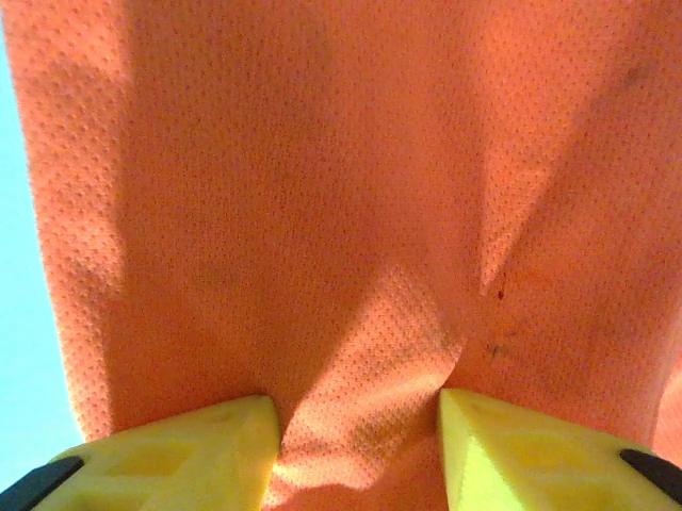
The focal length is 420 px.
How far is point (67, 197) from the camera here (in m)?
0.065

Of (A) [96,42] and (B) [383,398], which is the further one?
(B) [383,398]

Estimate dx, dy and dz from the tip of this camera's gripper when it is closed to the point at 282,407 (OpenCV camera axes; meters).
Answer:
(-0.013, -0.005, -0.010)

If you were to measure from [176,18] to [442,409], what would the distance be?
8.5 centimetres

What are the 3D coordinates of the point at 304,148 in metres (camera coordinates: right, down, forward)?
(-0.006, -0.018, 0.070)

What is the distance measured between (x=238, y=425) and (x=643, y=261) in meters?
0.085

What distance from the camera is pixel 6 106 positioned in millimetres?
65

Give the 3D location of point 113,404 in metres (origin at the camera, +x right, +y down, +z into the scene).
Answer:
(-0.042, 0.027, 0.076)

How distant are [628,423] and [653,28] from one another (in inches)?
3.22

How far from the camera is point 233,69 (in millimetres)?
64

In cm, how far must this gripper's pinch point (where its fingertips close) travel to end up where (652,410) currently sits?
7.0

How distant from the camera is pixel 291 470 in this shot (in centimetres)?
8.9

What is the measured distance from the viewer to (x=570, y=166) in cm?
8.0

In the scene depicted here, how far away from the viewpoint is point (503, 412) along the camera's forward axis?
0.254 ft

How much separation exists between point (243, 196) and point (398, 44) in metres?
0.036

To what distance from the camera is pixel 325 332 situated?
0.079 m

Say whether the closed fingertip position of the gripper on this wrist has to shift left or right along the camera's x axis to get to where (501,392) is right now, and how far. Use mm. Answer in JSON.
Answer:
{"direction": "right", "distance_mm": 33}

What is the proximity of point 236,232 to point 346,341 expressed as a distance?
29 millimetres

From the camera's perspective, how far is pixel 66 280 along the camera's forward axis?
0.069 meters

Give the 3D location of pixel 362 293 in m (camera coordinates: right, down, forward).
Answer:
(0.004, 0.007, 0.078)

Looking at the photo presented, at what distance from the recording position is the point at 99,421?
0.076 meters

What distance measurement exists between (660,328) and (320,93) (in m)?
0.084
